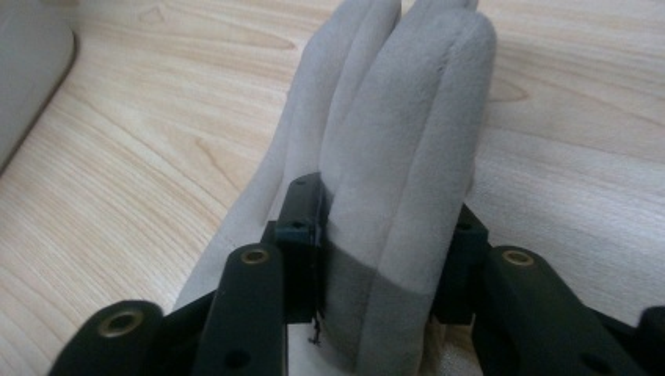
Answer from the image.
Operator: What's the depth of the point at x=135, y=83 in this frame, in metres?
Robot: 0.185
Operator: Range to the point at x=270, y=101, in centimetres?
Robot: 15.3
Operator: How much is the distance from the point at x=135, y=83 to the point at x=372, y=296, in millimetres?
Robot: 179
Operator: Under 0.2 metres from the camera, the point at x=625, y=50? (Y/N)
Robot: Y
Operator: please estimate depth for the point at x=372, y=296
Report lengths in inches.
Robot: 3.0
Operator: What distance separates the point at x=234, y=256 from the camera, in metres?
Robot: 0.071
